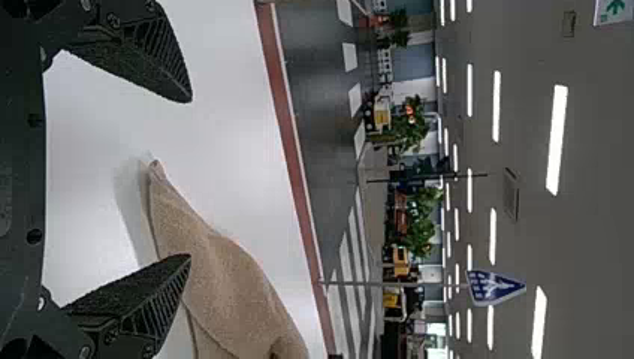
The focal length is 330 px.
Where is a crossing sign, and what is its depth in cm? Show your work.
Pixel: (494, 287)
Endpoints: (470, 288), (525, 288)
Size in the image = 525 − 470 = 55 px
Physical size ≈ 48.0 cm
Distance = focal length × physical size / size in the image = 330 × 48.0 / 55 = 288.0 cm
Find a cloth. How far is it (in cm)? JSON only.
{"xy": [242, 325], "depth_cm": 32.0}
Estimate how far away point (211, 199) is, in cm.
38.3
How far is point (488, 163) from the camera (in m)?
6.84
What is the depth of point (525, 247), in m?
4.92
